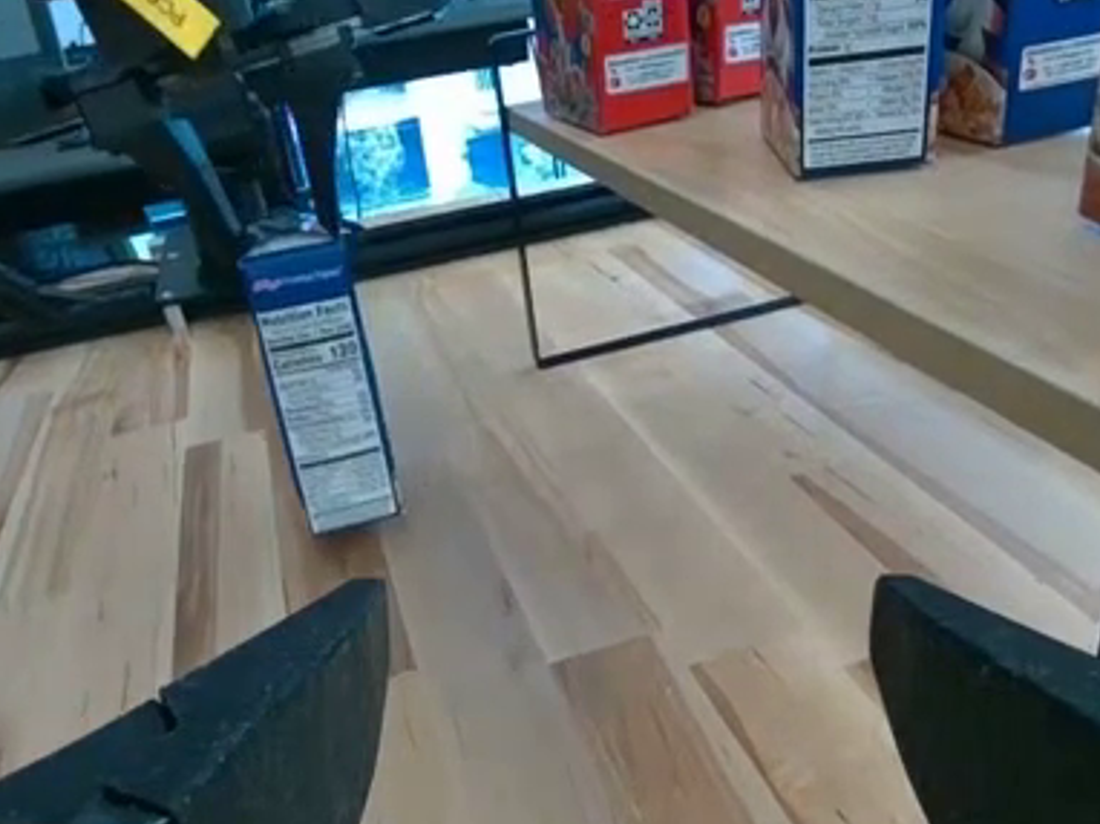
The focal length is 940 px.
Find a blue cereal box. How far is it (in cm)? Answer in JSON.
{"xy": [295, 269], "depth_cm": 35.2}
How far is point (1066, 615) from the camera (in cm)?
32.2
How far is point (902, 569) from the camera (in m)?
0.353
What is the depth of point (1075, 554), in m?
0.350
